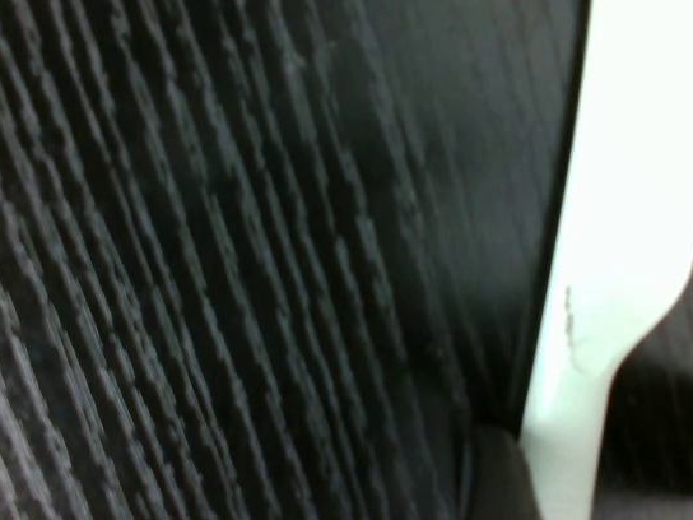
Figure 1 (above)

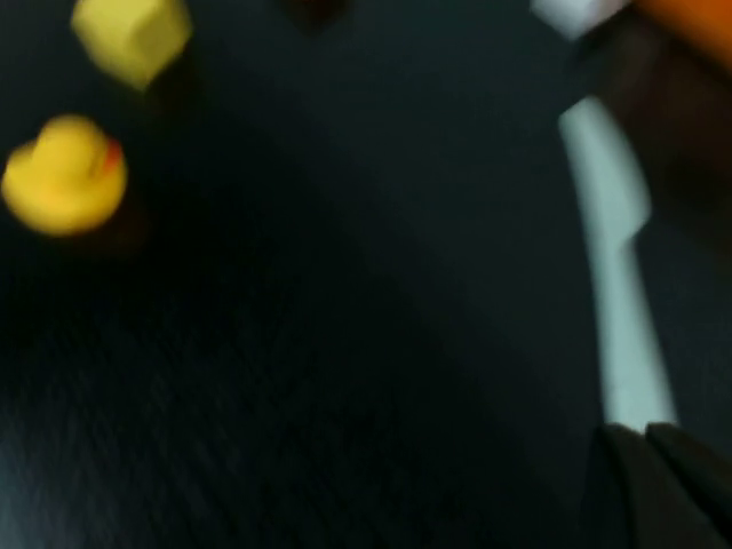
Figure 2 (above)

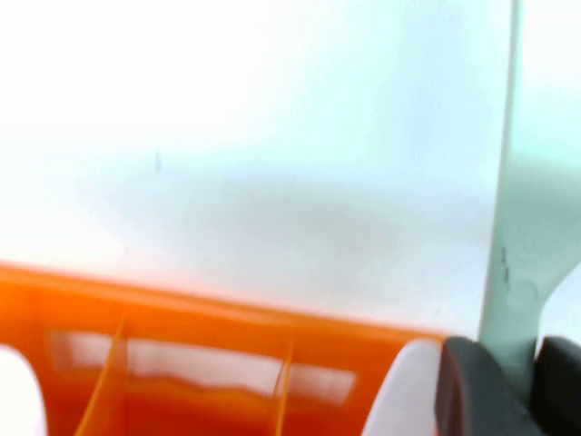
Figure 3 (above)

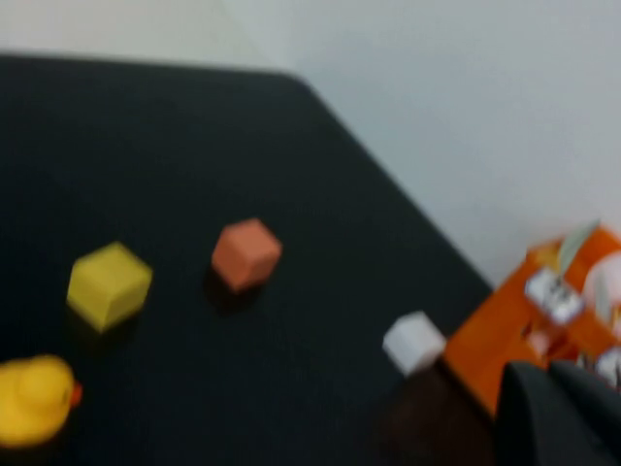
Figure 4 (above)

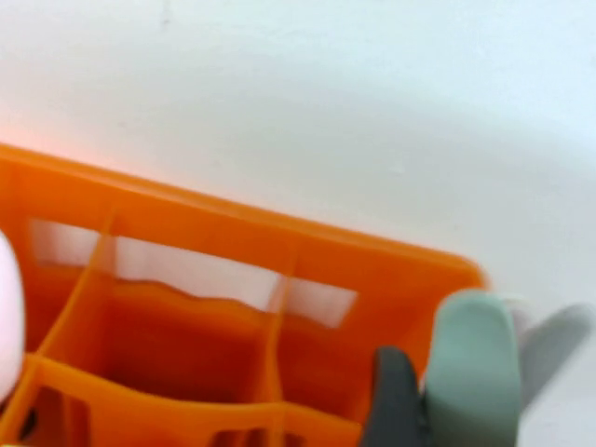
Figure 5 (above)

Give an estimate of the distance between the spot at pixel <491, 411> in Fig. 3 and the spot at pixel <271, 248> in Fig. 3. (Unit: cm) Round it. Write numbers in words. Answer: Sixteen centimetres.
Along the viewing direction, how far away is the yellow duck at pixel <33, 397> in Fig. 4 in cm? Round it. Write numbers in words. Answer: Thirty centimetres.
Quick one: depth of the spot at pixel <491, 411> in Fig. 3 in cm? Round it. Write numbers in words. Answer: Nine centimetres.
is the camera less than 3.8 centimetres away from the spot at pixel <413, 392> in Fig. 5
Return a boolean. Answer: False
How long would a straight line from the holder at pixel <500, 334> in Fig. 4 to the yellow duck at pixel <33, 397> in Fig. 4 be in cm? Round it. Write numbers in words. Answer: Thirty-four centimetres.
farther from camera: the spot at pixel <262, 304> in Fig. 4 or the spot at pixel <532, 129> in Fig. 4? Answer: The spot at pixel <532, 129> in Fig. 4.
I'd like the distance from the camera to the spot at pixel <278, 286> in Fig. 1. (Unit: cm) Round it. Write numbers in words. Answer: Eleven centimetres.
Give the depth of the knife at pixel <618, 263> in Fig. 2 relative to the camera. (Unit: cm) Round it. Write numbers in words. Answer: Thirty-one centimetres.
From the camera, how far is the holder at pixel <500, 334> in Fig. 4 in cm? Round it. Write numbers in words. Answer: Forty-eight centimetres.
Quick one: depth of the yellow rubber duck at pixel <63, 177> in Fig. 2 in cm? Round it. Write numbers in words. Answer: Thirty centimetres.
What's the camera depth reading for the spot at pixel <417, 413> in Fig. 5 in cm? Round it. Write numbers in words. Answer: Nine centimetres.
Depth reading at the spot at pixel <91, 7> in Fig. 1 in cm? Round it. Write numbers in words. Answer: Ten centimetres.
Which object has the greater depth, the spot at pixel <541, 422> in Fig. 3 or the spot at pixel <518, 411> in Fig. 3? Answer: The spot at pixel <541, 422> in Fig. 3.
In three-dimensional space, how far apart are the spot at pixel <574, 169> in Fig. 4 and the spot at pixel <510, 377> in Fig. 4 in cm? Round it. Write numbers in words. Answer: Fifty centimetres.
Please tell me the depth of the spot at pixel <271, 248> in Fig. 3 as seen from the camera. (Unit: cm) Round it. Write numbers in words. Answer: Twenty-four centimetres.
